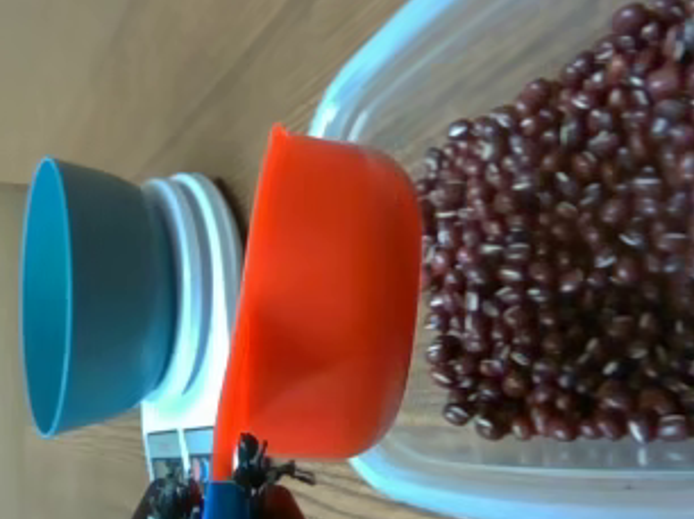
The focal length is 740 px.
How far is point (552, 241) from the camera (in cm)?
18.6
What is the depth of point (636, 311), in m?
0.170
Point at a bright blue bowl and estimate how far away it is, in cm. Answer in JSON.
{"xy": [96, 295], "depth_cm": 37.6}
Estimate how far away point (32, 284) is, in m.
0.516
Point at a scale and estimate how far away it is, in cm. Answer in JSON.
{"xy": [187, 200], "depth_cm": 43.3}
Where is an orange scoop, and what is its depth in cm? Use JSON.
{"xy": [332, 252], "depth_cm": 12.6}
